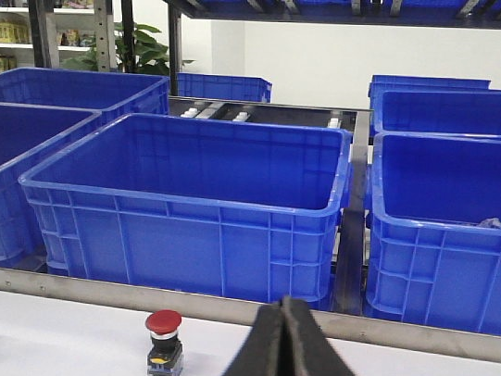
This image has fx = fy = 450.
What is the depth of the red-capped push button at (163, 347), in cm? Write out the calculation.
Physical size: about 3.3 cm
Opposite edges: (151, 348), (181, 347)
Size in the image = sqrt((181 - 151)^2 + (348 - 347)^2) = 30 px
Depth = focal length * physical size / size in the image = 450 * 3.3 / 30 = 49.5 cm
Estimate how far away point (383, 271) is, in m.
0.56
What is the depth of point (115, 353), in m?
0.56
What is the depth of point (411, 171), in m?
0.80
